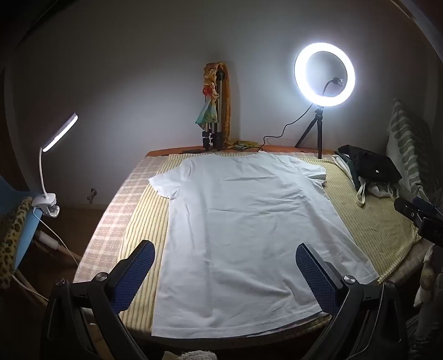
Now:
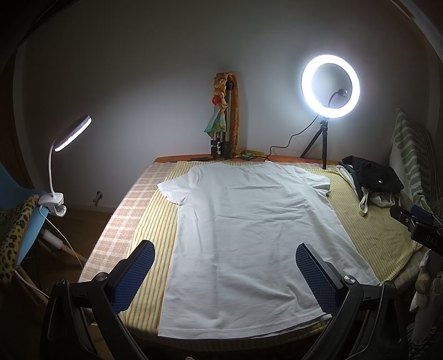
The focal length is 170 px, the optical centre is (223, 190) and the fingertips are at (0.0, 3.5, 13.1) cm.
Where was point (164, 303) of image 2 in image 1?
[157, 301]
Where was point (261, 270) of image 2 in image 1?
[256, 265]
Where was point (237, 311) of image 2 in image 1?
[232, 309]
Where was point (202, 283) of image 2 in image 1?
[195, 280]
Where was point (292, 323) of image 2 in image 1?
[289, 320]
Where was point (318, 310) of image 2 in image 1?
[315, 306]
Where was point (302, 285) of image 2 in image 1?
[298, 280]
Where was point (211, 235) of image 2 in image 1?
[203, 230]
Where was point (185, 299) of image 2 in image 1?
[177, 297]
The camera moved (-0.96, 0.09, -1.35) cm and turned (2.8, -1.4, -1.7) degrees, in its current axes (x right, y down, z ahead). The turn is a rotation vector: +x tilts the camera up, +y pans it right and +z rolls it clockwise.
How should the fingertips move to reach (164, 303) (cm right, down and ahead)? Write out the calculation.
Same point in image 1: (157, 301)
Lens distortion: too large to triangulate
Estimated depth ~ 22.0 cm
Right of the camera ~ -9.5 cm
Down from the camera ~ 18.3 cm
Offset = (right, down, depth) - fingertips = (-9.5, 18.3, 22.0) - (0.0, 3.5, 13.1) = (-9.5, 14.8, 8.9) cm
Between the fingers? no
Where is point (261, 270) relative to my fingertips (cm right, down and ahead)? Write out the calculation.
Same point in image 1: (256, 265)
Lens distortion: too large to triangulate
Estimated depth ~ 27.2 cm
Right of the camera ~ 6.8 cm
Down from the camera ~ 14.2 cm
Offset = (right, down, depth) - fingertips = (6.8, 14.2, 27.2) - (0.0, 3.5, 13.1) = (6.8, 10.7, 14.1) cm
Between the fingers? no
